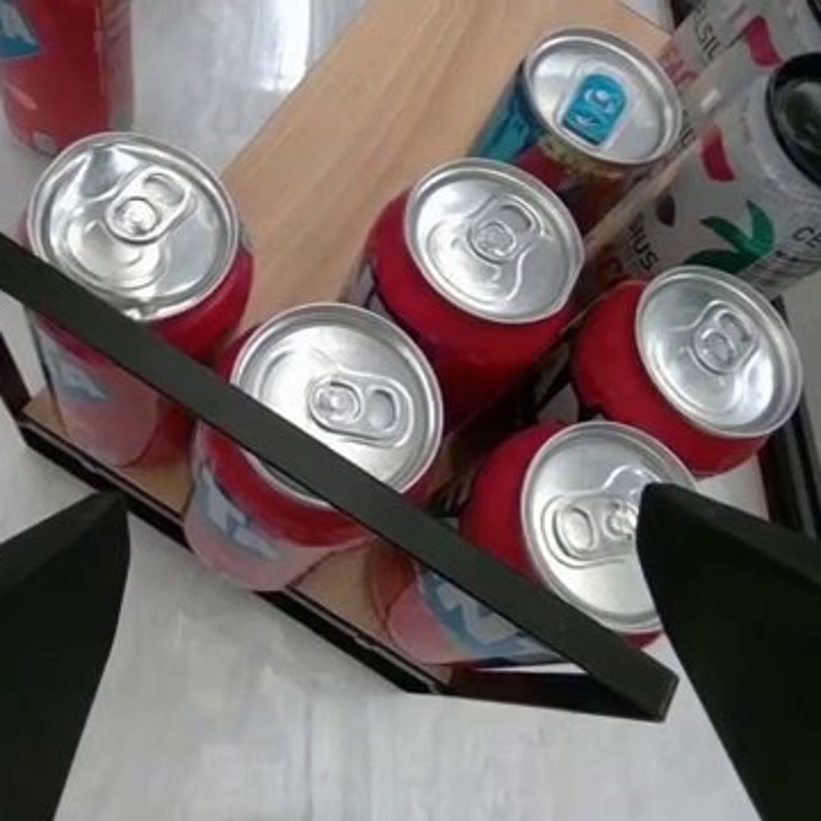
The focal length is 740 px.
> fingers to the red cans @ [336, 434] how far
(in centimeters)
7.4 centimeters
